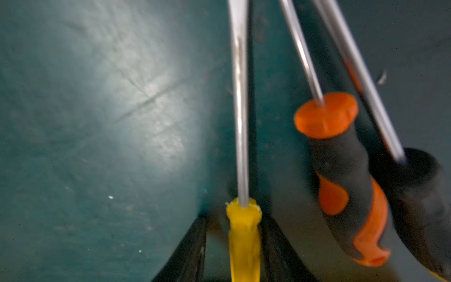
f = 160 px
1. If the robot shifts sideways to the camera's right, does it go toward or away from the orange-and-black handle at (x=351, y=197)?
toward
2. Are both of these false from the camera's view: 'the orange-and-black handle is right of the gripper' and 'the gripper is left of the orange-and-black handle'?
no
